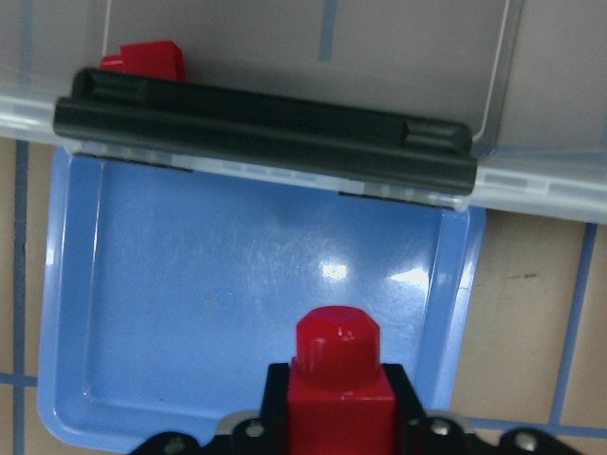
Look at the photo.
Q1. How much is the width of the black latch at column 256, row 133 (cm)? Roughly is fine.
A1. 3

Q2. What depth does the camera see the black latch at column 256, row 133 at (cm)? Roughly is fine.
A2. 19

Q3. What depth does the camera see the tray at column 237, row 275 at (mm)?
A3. 368

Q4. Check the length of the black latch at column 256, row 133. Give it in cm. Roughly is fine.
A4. 18

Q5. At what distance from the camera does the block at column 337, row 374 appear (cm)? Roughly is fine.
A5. 13

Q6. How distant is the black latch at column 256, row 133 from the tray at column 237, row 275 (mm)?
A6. 202

